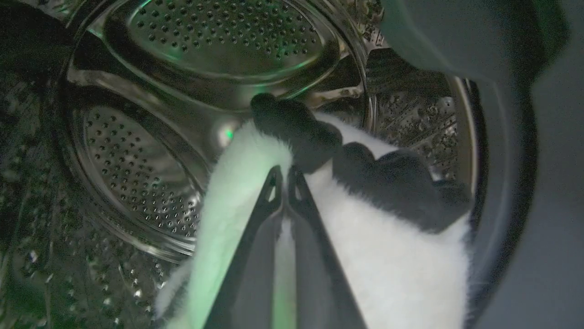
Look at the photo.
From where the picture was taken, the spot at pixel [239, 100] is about 36 cm away.
